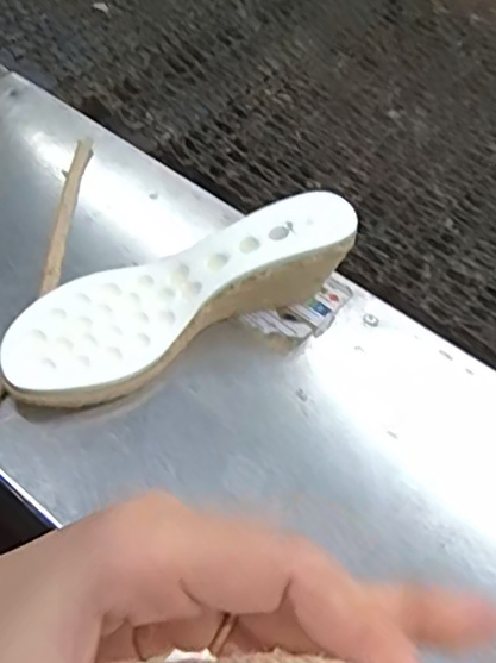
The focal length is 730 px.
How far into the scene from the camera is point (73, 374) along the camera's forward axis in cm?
40.9

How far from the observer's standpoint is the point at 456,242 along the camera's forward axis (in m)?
0.604

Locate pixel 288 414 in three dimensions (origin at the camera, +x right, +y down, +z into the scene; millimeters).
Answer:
(24, 49, 442)

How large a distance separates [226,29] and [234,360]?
0.445 meters

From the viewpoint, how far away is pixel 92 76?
658 millimetres

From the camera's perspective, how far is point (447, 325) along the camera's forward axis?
53.3cm

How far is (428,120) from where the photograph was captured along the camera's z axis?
712 mm

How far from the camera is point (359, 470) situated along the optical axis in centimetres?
42.6

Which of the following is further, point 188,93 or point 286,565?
point 188,93

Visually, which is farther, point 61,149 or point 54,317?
point 61,149

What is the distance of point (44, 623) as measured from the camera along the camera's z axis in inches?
6.24

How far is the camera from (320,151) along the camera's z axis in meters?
0.653

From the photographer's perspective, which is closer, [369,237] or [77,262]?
[77,262]

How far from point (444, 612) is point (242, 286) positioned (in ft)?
0.955

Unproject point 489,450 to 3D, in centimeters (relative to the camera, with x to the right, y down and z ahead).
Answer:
(14.1, 6.9, 44.8)

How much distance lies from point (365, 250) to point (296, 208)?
0.122 m

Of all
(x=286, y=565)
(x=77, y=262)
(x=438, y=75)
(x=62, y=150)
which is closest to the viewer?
(x=286, y=565)

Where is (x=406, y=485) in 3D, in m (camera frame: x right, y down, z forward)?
(0.087, 0.085, 0.421)

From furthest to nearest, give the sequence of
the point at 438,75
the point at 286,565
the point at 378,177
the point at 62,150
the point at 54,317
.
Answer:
1. the point at 438,75
2. the point at 378,177
3. the point at 62,150
4. the point at 54,317
5. the point at 286,565

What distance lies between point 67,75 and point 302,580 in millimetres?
602

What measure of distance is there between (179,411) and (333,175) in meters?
0.296

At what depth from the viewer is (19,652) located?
0.157 m

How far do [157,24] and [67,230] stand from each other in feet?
1.134
